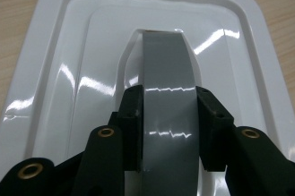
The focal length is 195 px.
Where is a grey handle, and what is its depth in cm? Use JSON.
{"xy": [167, 92], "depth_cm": 8.4}
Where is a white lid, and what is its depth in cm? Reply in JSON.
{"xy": [70, 48], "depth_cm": 13.4}
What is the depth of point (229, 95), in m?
0.138
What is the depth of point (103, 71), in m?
0.131
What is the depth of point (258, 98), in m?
0.140
